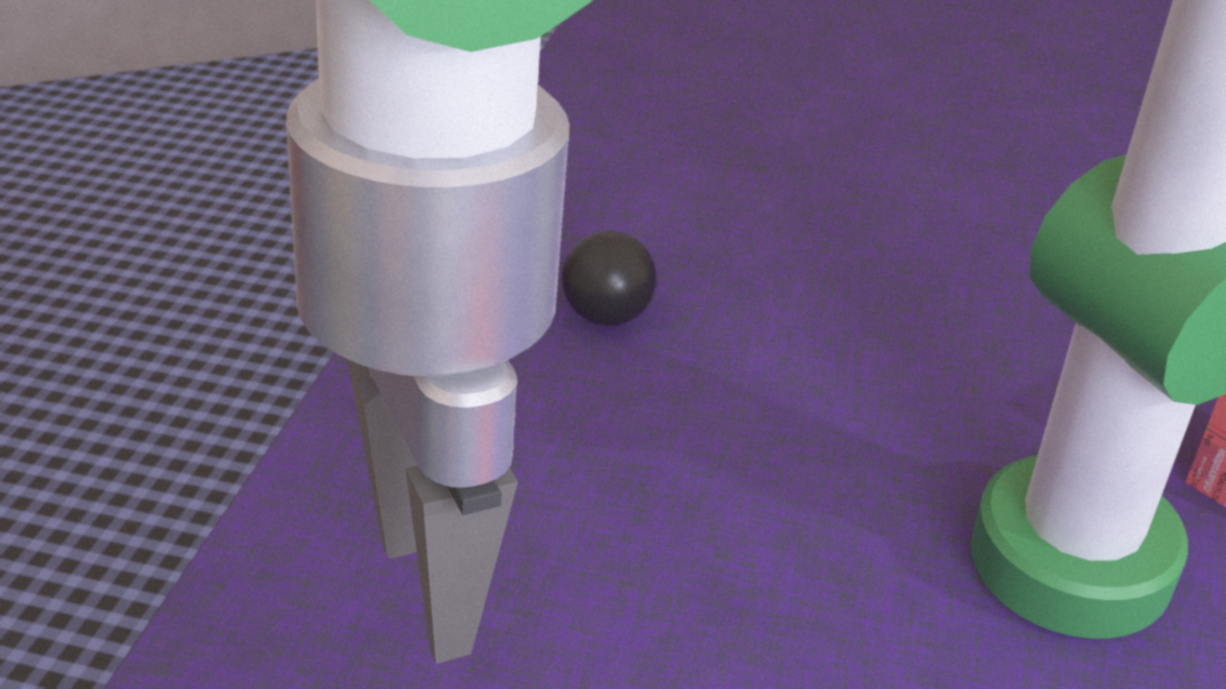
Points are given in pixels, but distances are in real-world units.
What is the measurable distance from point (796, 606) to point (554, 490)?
0.141 metres

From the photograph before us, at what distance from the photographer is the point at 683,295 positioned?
33.05 inches

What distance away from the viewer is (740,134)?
99.6 centimetres

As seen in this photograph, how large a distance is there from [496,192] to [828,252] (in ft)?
1.868

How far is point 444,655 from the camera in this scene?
43.8cm

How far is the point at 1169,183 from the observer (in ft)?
1.662

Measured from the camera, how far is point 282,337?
1.999m

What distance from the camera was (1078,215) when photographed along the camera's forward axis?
0.552 meters

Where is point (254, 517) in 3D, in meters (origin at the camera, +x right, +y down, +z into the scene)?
(-0.183, 0.088, 0.688)

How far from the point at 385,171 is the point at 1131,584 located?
43.4cm

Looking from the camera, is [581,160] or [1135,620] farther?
[581,160]

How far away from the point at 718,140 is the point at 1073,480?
45.7 cm

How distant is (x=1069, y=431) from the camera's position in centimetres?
59.5

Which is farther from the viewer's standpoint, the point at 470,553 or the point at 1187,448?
the point at 1187,448

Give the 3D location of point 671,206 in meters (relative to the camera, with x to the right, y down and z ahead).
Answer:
(0.040, -0.094, 0.919)

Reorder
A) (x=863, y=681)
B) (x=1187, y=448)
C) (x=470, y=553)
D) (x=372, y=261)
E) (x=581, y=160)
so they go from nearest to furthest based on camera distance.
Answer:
(x=372, y=261) < (x=470, y=553) < (x=863, y=681) < (x=1187, y=448) < (x=581, y=160)

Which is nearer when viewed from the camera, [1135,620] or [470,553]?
[470,553]

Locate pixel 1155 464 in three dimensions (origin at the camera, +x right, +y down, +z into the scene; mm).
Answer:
(237, 52, 588)

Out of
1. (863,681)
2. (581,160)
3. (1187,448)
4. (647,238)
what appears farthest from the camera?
(581,160)

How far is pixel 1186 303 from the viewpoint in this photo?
509mm

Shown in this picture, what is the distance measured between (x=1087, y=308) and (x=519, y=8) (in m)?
0.333

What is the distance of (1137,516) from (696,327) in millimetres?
291

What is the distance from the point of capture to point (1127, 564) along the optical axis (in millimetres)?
622
